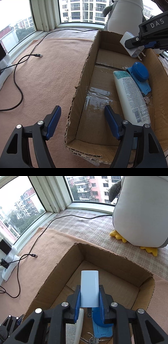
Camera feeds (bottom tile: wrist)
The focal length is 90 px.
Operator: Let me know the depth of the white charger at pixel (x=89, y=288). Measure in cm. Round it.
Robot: 10 centimeters.
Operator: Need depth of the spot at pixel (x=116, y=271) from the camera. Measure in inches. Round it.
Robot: 7 inches.
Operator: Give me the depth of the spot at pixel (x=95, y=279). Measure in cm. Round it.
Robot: 11 centimeters.
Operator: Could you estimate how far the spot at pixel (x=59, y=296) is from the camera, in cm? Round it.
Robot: 19 centimeters.
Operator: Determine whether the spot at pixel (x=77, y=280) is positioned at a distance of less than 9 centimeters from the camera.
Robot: No.
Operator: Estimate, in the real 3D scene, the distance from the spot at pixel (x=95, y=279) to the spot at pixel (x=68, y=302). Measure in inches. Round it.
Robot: 2 inches.
